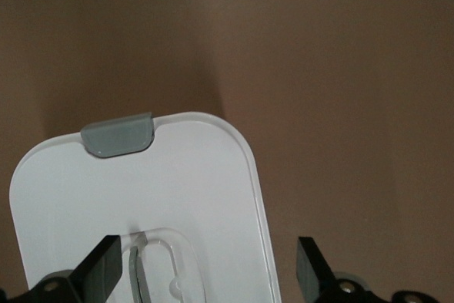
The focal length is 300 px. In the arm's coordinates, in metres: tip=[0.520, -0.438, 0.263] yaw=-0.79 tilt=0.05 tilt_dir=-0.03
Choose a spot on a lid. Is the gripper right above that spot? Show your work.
Lid: at (188, 192)
Spot straight below the gripper: (213, 199)
Error right in the picture ≈ -0.023 m
Error up in the picture ≈ 0.007 m
Picture right, in the arm's axes = (cos(yaw), sin(yaw)) = (cos(-0.79), sin(-0.79)) = (0.704, -0.710)
Picture up, in the arm's axes = (-sin(yaw), cos(yaw)) = (0.710, 0.704)
Move = error right * picture right + error up * picture up = -0.023 * (0.704, -0.710) + 0.007 * (0.710, 0.704) = (-0.011, 0.021) m
Goal = tip + move = (0.520, -0.438) + (-0.011, 0.021) = (0.509, -0.417) m
Distance to move = sqrt((-0.011)^2 + 0.021^2) = 0.024 m
Lined up (within 0.02 m)? 0.024 >= 0.02, so no
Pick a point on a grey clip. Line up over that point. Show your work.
Grey clip: at (125, 136)
Spot straight below the gripper: (213, 199)
Error right in the picture ≈ -0.077 m
Error up in the picture ≈ 0.061 m
Picture right, in the arm's axes = (cos(yaw), sin(yaw)) = (cos(-0.79), sin(-0.79)) = (0.704, -0.710)
Picture up, in the arm's axes = (-sin(yaw), cos(yaw)) = (0.710, 0.704)
Move = error right * picture right + error up * picture up = -0.077 * (0.704, -0.710) + 0.061 * (0.710, 0.704) = (-0.011, 0.098) m
Goal = tip + move = (0.520, -0.438) + (-0.011, 0.098) = (0.509, -0.340) m
Distance to move = sqrt((-0.011)^2 + 0.098^2) = 0.099 m
Lined up to begin with (within 0.02 m)? 0.099 >= 0.02, so no
